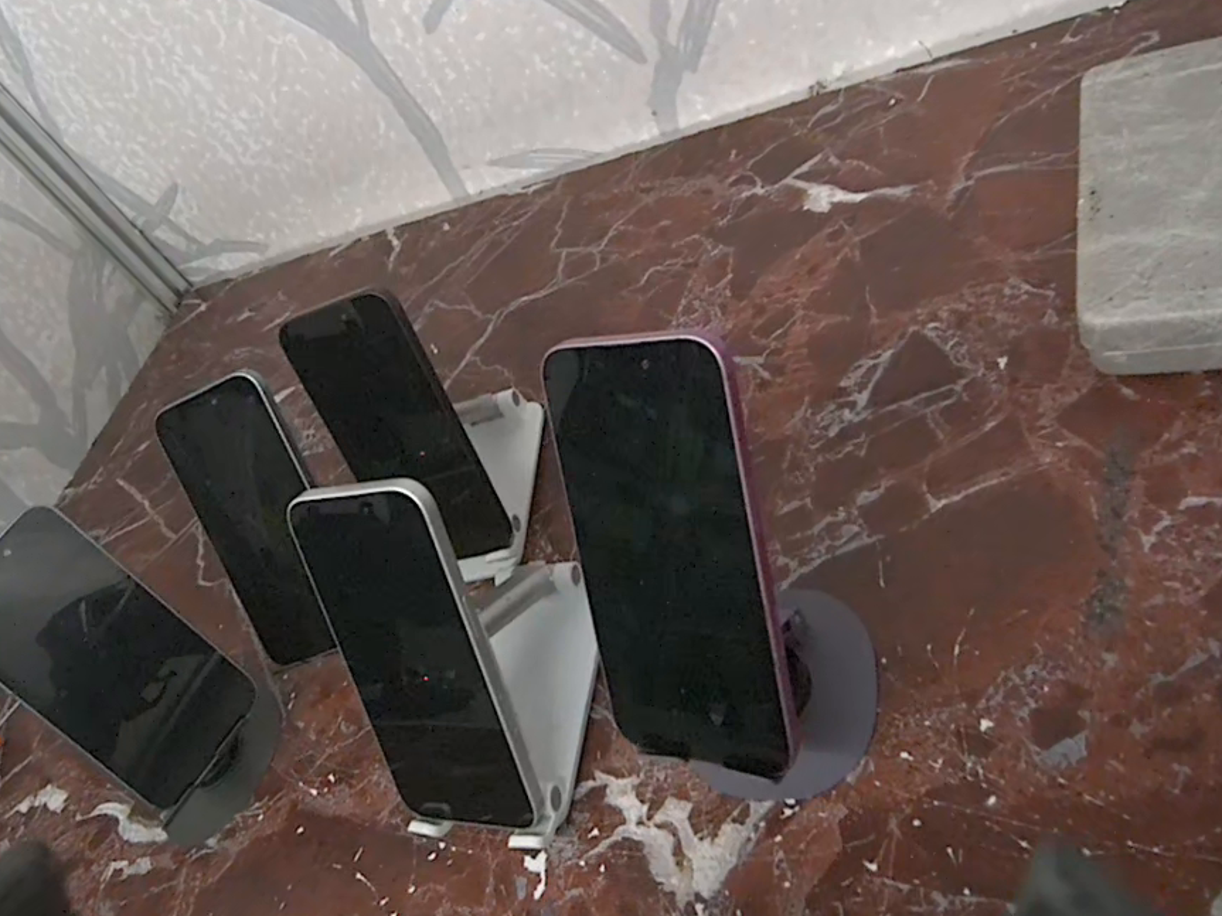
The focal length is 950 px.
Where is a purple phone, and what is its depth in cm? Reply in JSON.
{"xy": [644, 415], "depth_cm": 31.6}
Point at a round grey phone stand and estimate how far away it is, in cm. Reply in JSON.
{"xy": [824, 633], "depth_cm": 39.2}
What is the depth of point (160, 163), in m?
0.926
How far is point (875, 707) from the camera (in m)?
0.363
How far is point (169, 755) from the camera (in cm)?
47.4
